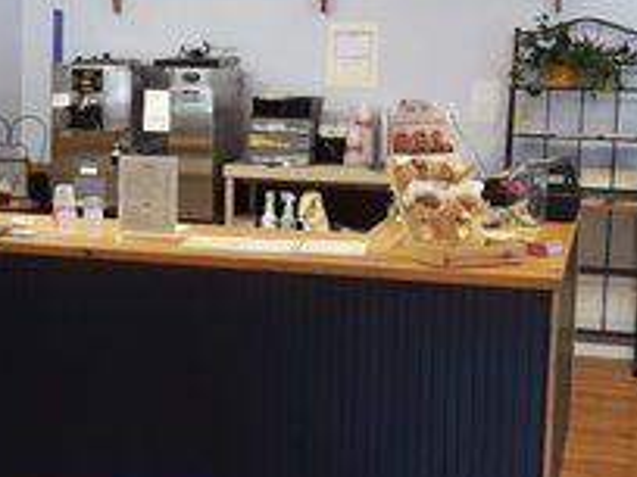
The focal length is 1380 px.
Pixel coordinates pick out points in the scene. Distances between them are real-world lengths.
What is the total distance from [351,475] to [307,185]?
2.77m

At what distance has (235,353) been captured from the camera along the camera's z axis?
4.23 meters

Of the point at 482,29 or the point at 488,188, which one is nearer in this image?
the point at 488,188

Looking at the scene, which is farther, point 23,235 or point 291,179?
point 291,179

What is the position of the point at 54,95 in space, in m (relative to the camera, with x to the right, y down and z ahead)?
(-1.28, -0.70, 6.65)

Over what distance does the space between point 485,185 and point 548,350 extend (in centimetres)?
108

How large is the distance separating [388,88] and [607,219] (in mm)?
1236

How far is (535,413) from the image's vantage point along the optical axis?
4056 millimetres

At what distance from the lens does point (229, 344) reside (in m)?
4.23

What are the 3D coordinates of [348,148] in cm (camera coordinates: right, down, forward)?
(14, -45, 695)

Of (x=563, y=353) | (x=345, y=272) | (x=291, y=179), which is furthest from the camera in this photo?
(x=291, y=179)

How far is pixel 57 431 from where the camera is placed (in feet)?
14.5

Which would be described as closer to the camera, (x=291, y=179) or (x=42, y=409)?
(x=42, y=409)

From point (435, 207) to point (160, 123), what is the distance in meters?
2.84

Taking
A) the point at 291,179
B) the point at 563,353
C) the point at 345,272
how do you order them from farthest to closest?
the point at 291,179 → the point at 563,353 → the point at 345,272

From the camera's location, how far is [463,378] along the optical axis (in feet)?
13.4

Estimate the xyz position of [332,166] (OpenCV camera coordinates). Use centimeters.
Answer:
(6, -35, 688)

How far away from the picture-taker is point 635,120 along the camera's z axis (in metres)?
6.98

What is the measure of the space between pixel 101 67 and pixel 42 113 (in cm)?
96

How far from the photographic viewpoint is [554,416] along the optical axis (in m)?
4.32

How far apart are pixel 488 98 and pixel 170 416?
10.8 feet

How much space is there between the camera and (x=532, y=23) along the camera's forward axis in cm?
696

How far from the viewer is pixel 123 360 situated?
4.32 metres
